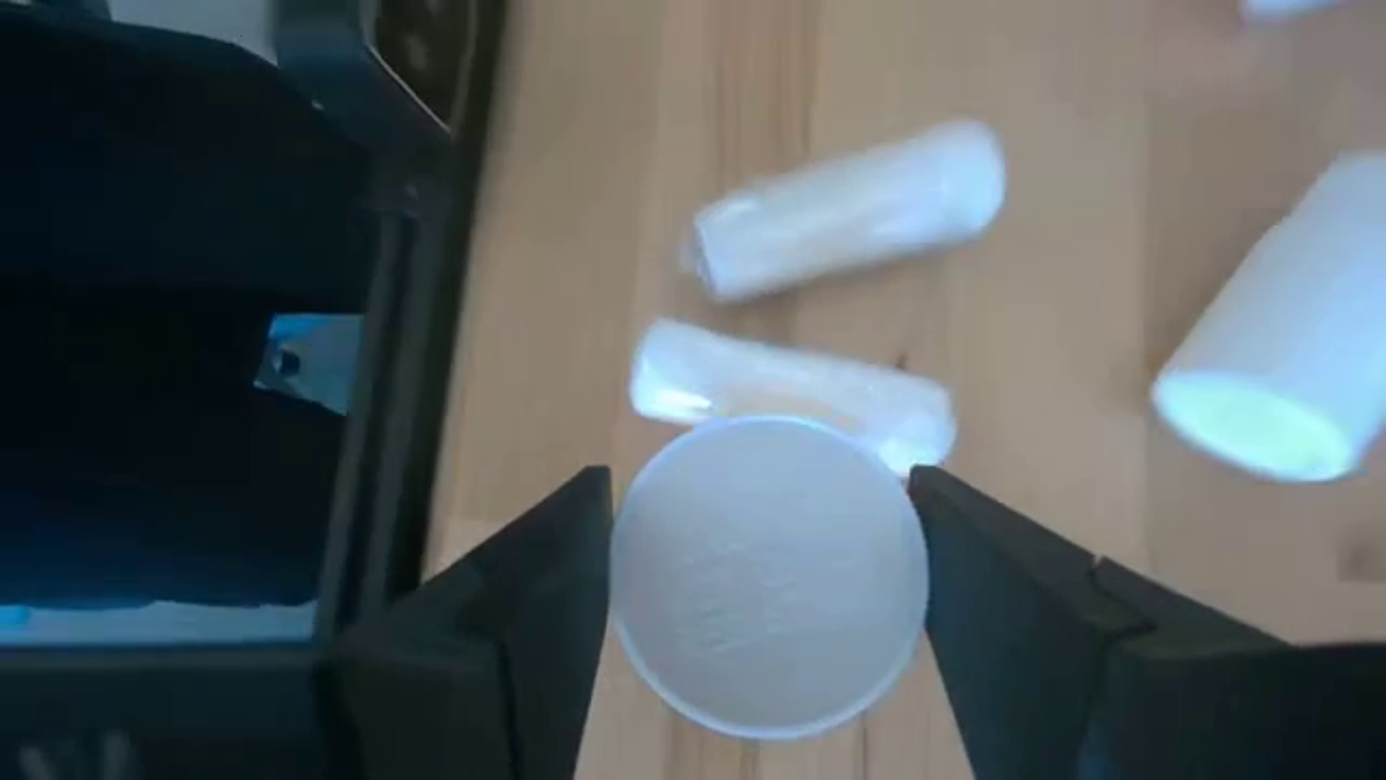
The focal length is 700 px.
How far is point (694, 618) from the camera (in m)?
0.087
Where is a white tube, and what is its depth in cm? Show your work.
Pixel: (893, 202)
Edge pixels: (691, 266), (1003, 167)
Apparent span = √((1003 − 691)² + (266 − 167)²) = 327 px
Physical span ≈ 8.0 cm
Distance = focal length × physical span / apparent span = 700 × 8.0 / 327 = 17.1 cm
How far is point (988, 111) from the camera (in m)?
0.197
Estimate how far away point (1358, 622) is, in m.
0.169
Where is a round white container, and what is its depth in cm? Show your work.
Pixel: (767, 540)
Edge pixels: (769, 419), (769, 737)
Apparent span = 737 − 419 = 318 px
Physical span ≈ 3.9 cm
Distance = focal length × physical span / apparent span = 700 × 3.9 / 318 = 8.6 cm
